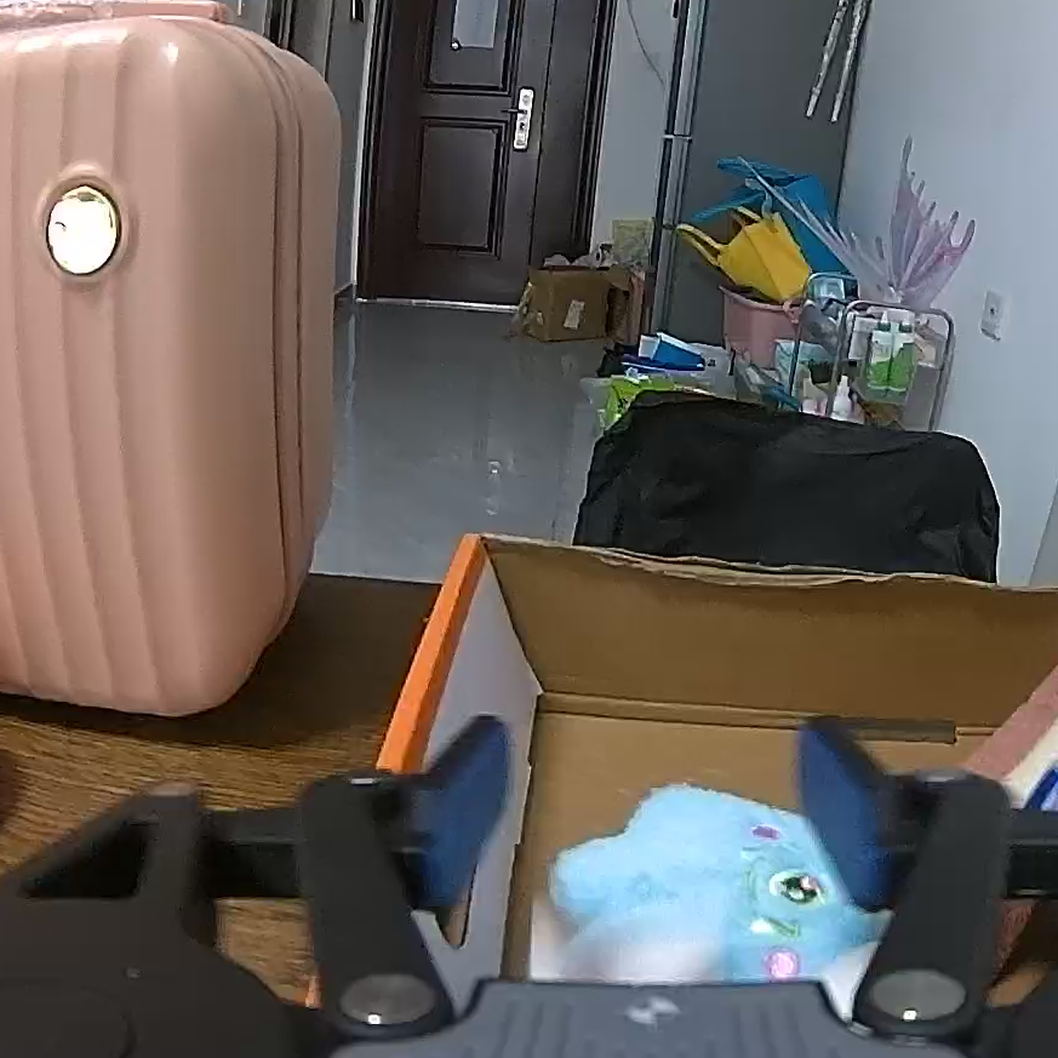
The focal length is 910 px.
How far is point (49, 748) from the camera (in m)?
0.262
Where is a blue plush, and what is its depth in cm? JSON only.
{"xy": [720, 870], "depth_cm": 21.7}
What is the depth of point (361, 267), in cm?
434.4
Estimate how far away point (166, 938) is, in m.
0.061
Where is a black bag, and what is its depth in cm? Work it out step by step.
Location: (693, 476)
Opposite edges: (592, 467), (997, 505)
Size in pixels = sqrt((997 - 592)**2 + (505 - 467)**2) = 407 px
True size ~ 48.7 cm
Depth = focal length * true size / size in pixels = 910 * 48.7 / 407 = 108.9 cm
